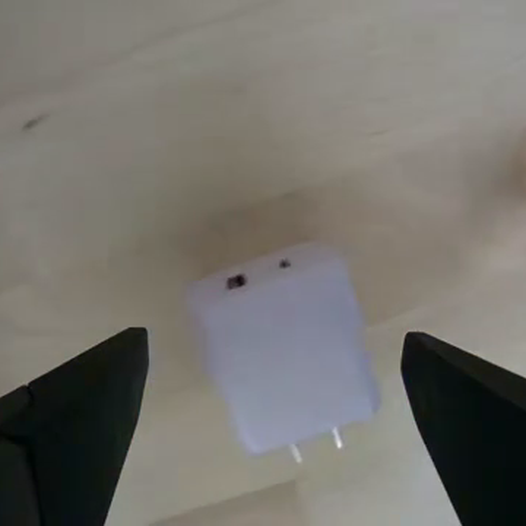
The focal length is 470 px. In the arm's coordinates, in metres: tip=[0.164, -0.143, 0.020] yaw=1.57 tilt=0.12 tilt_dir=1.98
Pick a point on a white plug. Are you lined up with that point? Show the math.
White plug: pixel (287, 347)
Spot straight below the gripper: (266, 334)
Offset right in the picture ≈ 0.005 m
Offset up in the picture ≈ -0.004 m
Picture right, in the arm's axes = (cos(yaw), sin(yaw)) = (cos(1.57), sin(1.57)) = (0.001, 1.000)
Picture up, in the arm's axes = (-sin(yaw), cos(yaw)) = (-1.000, 0.001)
Move = offset right × picture right + offset up × picture up = 0.005 × (0.001, 1.000) + (-0.004) × (-1.000, 0.001) = (0.004, 0.005) m
Goal = tip + move = (0.164, -0.143) + (0.004, 0.005) = (0.168, -0.138) m
Length of the move = √(0.004² + 0.005²) = 0.006 m
Lined up (within 0.02 m)? 0.006 < 0.02, so yes
